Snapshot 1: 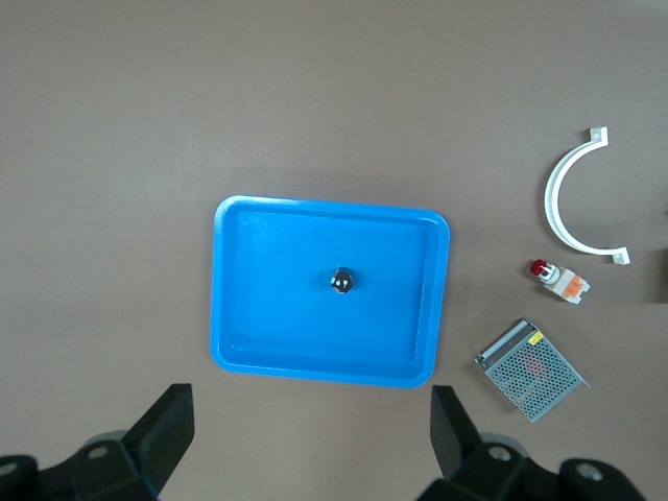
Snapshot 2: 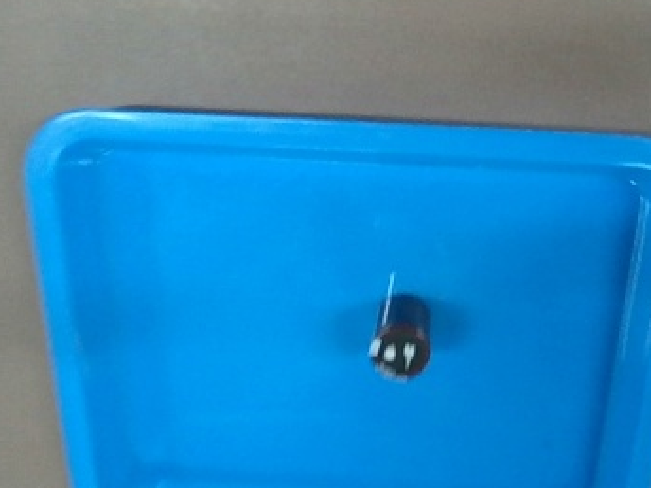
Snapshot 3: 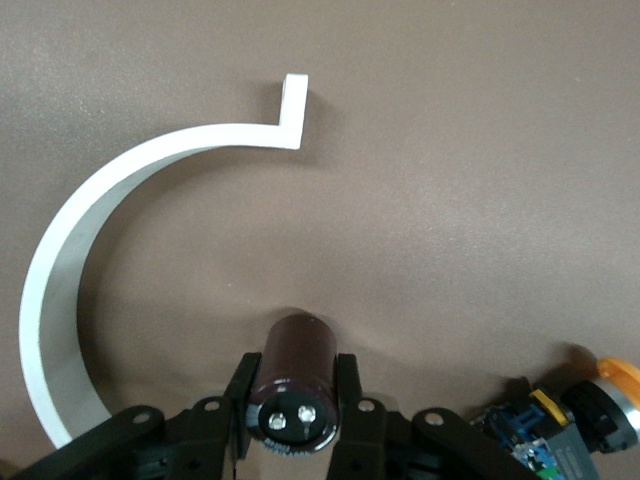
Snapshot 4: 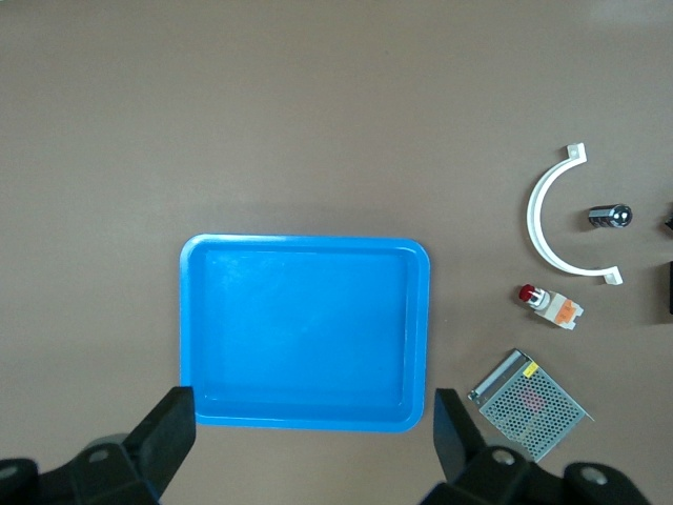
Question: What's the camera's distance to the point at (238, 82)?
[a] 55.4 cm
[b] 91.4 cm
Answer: a

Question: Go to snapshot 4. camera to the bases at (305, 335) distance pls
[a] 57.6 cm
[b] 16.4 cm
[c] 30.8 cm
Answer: a

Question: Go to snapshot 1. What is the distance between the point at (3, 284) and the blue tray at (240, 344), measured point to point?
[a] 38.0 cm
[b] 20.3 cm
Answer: a

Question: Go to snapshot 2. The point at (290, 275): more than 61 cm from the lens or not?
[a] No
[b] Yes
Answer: a

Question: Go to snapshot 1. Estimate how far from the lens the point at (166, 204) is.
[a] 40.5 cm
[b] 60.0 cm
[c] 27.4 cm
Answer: b

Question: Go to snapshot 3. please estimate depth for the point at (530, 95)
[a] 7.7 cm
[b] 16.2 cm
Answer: b

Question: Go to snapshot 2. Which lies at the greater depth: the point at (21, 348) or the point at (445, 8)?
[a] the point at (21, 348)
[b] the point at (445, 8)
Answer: a

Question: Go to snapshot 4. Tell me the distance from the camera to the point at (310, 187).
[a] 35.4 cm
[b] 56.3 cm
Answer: b

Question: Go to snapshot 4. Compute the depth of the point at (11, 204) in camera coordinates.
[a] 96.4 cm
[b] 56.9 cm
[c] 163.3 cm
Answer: b

